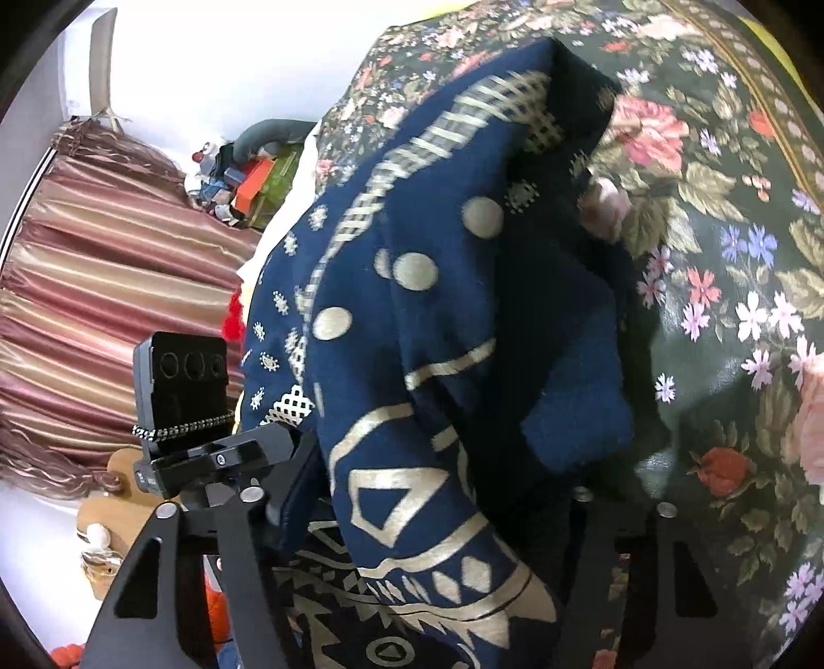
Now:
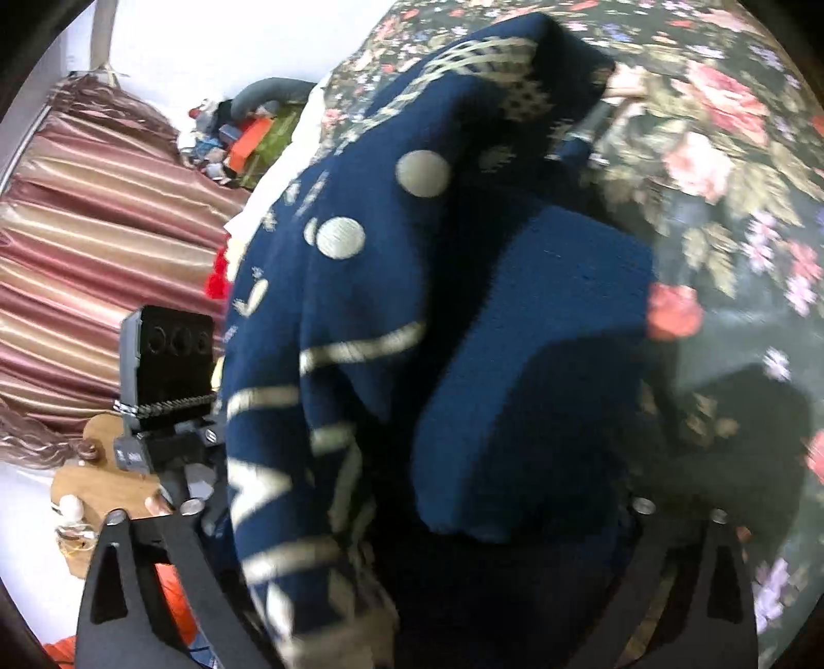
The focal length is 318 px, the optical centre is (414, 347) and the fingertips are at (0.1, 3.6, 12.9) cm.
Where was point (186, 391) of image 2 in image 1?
[202, 414]
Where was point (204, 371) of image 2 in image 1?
[218, 393]
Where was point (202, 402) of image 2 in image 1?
[218, 423]
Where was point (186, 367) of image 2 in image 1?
[201, 391]
